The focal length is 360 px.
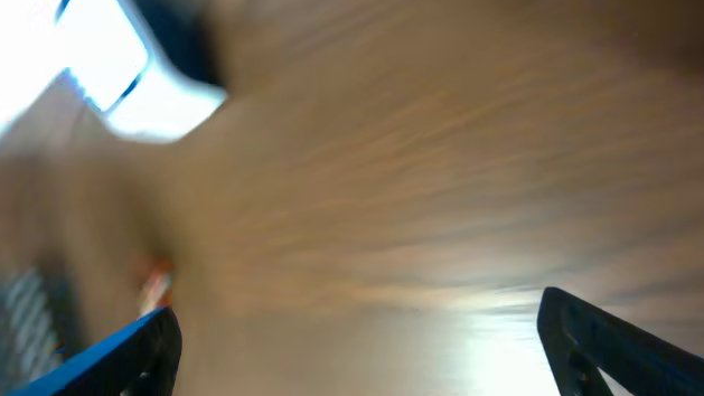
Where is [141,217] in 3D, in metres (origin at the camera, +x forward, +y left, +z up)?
(0.436, 0.255, -0.024)

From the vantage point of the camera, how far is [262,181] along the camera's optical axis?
309 millimetres

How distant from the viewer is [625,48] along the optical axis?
6.48 inches

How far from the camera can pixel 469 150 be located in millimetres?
210

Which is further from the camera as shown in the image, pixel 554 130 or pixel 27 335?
pixel 27 335

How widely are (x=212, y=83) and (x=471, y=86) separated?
0.23 meters

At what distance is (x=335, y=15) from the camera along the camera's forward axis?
0.24 m

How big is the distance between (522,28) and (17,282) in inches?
29.56

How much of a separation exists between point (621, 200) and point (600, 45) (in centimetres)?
7.4

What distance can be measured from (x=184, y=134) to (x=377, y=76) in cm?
22.5

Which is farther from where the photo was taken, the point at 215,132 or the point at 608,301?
the point at 215,132

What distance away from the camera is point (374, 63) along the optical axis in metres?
0.23

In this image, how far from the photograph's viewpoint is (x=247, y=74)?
11.81 inches

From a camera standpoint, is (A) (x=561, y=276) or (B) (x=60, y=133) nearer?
(A) (x=561, y=276)

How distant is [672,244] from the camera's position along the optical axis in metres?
0.17

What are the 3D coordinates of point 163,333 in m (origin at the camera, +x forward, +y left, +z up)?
(0.089, 0.047, -0.034)

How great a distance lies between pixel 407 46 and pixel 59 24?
28.1 centimetres

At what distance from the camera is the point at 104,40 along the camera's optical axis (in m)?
0.27

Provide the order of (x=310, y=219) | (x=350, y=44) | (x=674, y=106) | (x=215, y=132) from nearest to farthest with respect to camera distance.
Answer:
1. (x=674, y=106)
2. (x=350, y=44)
3. (x=310, y=219)
4. (x=215, y=132)

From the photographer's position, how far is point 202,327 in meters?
0.40

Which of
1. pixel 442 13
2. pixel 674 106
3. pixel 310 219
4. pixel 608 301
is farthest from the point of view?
pixel 310 219

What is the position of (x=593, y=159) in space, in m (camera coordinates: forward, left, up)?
(0.177, -0.118, 0.019)

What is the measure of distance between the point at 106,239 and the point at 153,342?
1.684 feet
